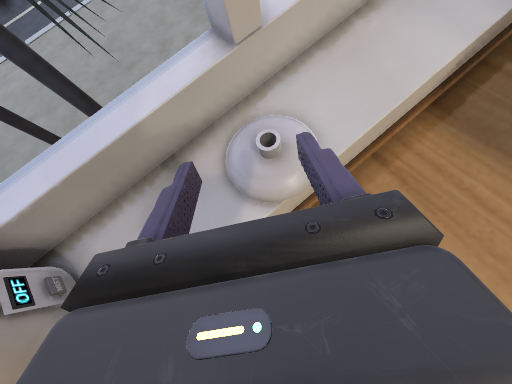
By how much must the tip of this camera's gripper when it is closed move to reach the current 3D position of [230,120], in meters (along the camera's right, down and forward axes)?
(-0.036, -0.097, 0.185)

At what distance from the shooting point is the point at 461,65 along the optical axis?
0.403 meters

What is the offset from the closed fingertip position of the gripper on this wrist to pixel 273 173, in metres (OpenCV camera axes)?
(0.031, 0.000, 0.113)

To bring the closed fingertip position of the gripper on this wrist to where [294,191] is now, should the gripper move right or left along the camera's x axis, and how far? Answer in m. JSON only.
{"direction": "right", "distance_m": 0.059}

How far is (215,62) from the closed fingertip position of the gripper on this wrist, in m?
0.193

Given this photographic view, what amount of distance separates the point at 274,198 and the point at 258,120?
12.3 centimetres

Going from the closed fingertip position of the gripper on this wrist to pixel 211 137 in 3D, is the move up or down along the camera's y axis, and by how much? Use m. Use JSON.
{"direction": "up", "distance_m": 0.067}

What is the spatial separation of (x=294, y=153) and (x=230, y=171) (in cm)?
9.4

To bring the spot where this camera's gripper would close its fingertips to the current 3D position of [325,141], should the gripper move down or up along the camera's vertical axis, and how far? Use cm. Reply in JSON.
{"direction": "up", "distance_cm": 5.0}

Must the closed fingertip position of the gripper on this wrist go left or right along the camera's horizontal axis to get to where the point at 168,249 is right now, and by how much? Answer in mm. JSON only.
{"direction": "left", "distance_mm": 22}

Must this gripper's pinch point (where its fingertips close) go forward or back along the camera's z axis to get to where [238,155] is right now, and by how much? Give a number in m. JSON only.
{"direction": "forward", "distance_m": 0.131}

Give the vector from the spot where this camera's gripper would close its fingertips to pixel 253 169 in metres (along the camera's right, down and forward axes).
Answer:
(0.004, -0.006, 0.120)

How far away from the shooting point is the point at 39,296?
23.3 centimetres

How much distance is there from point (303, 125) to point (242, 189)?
0.427 feet

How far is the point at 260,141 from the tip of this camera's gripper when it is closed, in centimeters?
12.1

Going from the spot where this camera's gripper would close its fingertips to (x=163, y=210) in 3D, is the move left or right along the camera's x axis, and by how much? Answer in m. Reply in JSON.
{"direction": "left", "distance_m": 0.042}

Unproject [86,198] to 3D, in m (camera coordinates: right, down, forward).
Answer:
(-0.247, 0.009, 0.288)

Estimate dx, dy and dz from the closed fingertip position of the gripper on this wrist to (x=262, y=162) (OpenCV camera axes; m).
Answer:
(0.016, -0.015, 0.120)

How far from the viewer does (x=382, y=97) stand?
0.301 m

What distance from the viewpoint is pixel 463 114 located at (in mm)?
423
